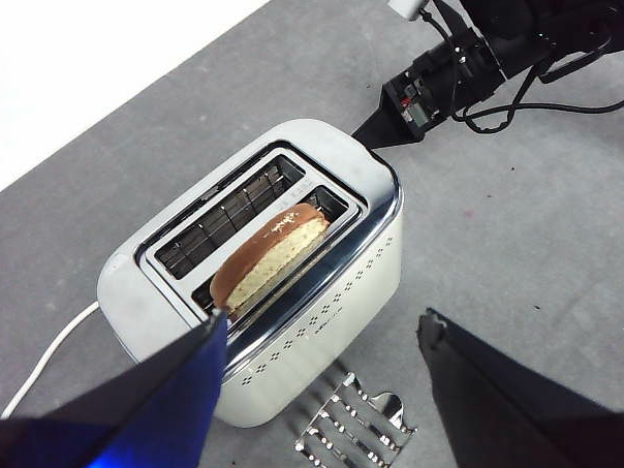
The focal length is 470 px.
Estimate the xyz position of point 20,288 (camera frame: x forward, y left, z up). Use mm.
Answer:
(617, 375, -70)

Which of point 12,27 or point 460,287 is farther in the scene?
point 12,27

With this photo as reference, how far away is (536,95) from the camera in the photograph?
645 mm

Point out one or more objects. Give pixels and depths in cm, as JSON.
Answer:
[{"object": "bread", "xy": [270, 253], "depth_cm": 32.1}]

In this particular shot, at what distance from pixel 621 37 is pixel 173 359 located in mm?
441

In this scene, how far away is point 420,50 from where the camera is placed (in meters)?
0.728

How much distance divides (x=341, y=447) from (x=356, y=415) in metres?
0.033

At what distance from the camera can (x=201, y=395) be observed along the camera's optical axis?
110 millimetres

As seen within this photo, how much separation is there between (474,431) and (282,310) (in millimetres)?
250

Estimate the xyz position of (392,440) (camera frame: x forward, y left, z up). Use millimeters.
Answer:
(453, -77, -199)

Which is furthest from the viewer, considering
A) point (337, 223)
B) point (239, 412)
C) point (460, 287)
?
point (460, 287)

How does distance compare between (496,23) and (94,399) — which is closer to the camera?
(94,399)

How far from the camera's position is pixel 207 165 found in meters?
0.667

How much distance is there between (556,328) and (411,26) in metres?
0.523

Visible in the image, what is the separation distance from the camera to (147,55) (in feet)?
2.433

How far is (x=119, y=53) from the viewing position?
0.706 metres

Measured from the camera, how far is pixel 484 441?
0.094 metres

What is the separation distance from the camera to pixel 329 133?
428 millimetres
